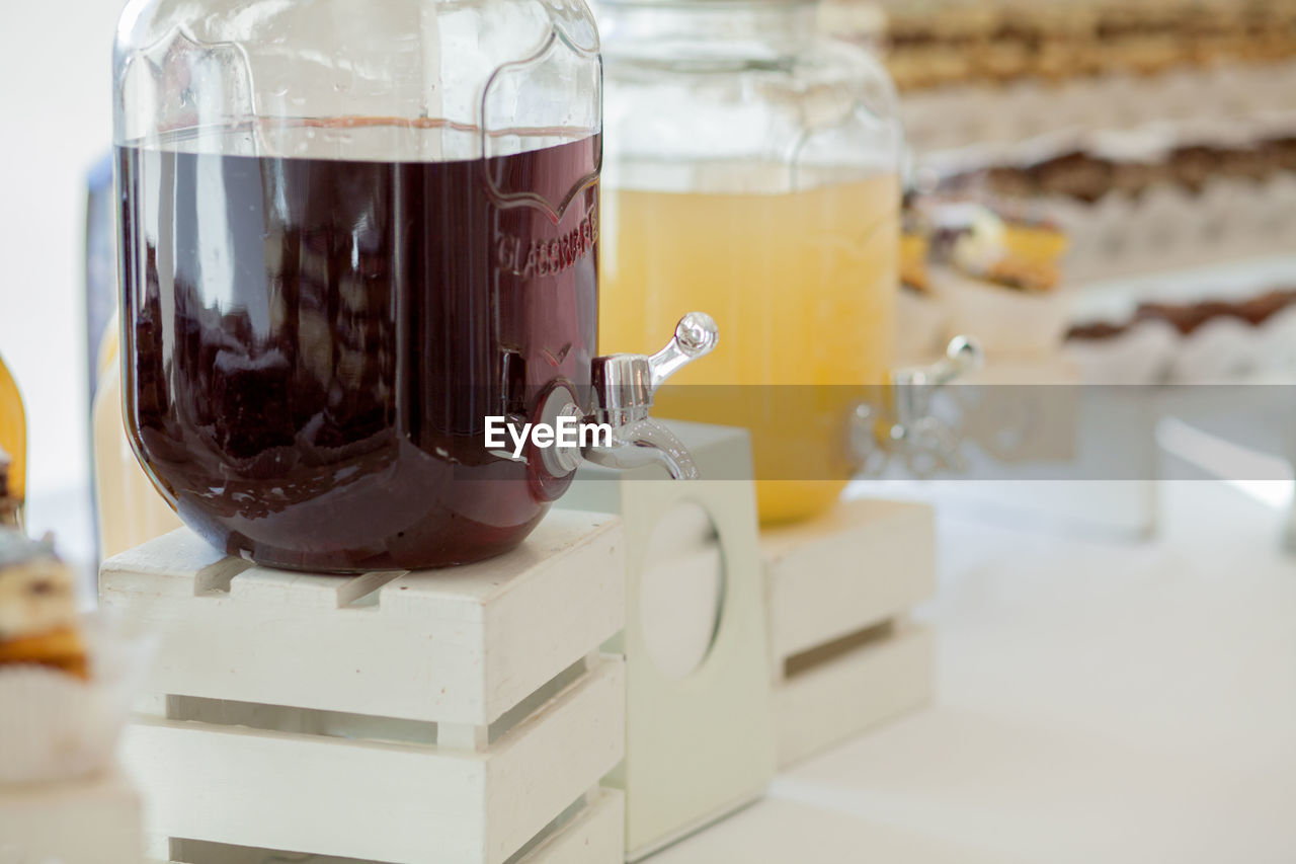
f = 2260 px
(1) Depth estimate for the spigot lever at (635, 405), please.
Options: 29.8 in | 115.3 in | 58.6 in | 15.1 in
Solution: 29.8 in
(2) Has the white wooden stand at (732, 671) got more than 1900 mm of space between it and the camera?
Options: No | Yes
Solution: No
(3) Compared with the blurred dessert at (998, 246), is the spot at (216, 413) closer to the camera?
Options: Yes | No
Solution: Yes
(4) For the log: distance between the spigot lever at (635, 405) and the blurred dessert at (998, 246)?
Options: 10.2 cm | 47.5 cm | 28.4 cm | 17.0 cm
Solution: 47.5 cm
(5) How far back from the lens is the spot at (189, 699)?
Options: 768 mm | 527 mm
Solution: 768 mm
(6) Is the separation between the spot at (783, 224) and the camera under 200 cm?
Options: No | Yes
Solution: Yes
